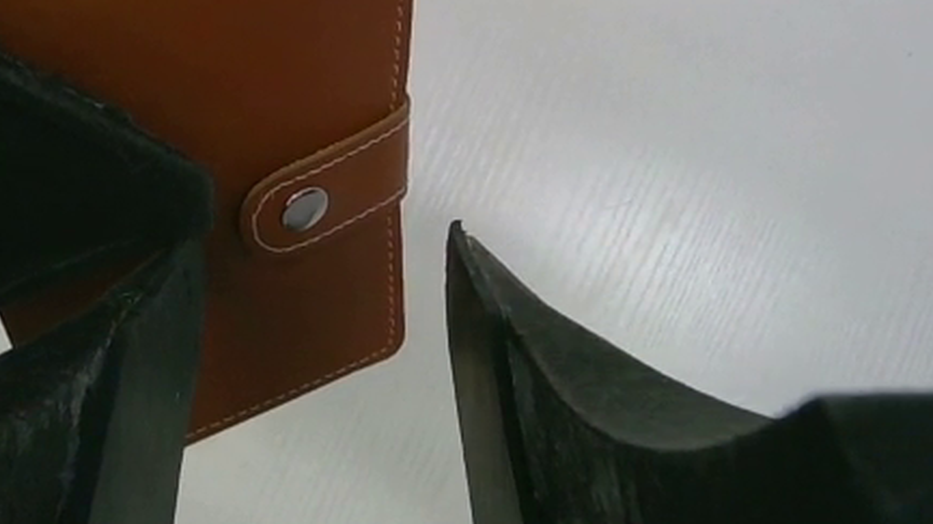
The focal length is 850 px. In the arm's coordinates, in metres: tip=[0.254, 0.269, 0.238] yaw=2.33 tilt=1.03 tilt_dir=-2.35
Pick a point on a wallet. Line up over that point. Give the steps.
Wallet: at (238, 14)
Spot straight below the gripper: (332, 261)
Offset right in the picture ≈ -0.010 m
Offset up in the picture ≈ 0.037 m
Picture right, in the arm's axes = (cos(yaw), sin(yaw)) = (cos(2.33), sin(2.33)) = (-0.688, 0.725)
Picture up, in the arm's axes = (-sin(yaw), cos(yaw)) = (-0.725, -0.688)
Move = offset right × picture right + offset up × picture up = -0.010 × (-0.688, 0.725) + 0.037 × (-0.725, -0.688) = (-0.020, -0.033) m
New position = tip + move = (0.254, 0.269) + (-0.020, -0.033) = (0.234, 0.236) m
Distance to move = √((-0.020)² + (-0.033)²) = 0.039 m
Lined up before the move (within 0.02 m)? 0.039 ≥ 0.02, so no
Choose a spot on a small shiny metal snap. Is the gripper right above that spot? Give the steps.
Small shiny metal snap: at (304, 208)
Spot straight below the gripper: (332, 261)
Offset right in the picture ≈ -0.004 m
Offset up in the picture ≈ 0.009 m
Picture right, in the arm's axes = (cos(yaw), sin(yaw)) = (cos(2.33), sin(2.33)) = (-0.688, 0.725)
Picture up, in the arm's axes = (-sin(yaw), cos(yaw)) = (-0.725, -0.688)
Move = offset right × picture right + offset up × picture up = -0.004 × (-0.688, 0.725) + 0.009 × (-0.725, -0.688) = (-0.004, -0.009) m
New position = tip + move = (0.254, 0.269) + (-0.004, -0.009) = (0.250, 0.260) m
Distance to move = √((-0.004)² + (-0.009)²) = 0.010 m
Lined up (within 0.02 m)? 0.010 < 0.02, so yes
